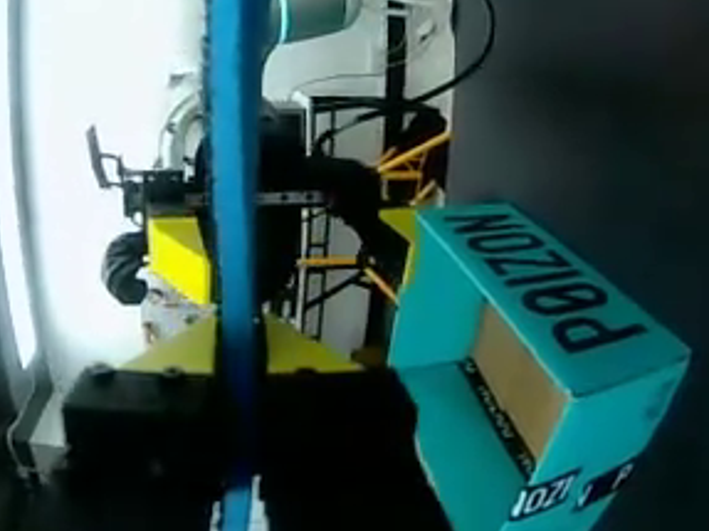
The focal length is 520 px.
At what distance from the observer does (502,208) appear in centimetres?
73.3

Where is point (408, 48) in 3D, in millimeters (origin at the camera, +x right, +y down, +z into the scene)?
(391, -1366, 3149)

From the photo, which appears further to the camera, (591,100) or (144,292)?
(144,292)

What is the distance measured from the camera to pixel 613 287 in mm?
527

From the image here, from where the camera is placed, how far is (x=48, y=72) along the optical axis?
2646mm

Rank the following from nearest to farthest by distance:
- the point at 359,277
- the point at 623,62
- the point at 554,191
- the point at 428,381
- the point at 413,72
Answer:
the point at 623,62 → the point at 554,191 → the point at 428,381 → the point at 413,72 → the point at 359,277

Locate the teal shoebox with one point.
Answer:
(532,371)

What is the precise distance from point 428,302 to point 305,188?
1.751 ft

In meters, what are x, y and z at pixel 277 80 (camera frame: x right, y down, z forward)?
(-0.460, -1.143, 3.054)

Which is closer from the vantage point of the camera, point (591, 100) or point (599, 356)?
point (599, 356)

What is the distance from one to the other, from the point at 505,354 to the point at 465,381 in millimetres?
91

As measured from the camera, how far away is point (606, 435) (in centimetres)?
42.0

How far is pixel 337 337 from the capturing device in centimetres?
386.2

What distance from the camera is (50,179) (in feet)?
9.655

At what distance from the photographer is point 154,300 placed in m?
3.425

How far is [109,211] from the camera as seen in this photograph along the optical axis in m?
3.110

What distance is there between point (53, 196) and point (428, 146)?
7.861 ft

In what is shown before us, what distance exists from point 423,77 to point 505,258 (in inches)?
105.77
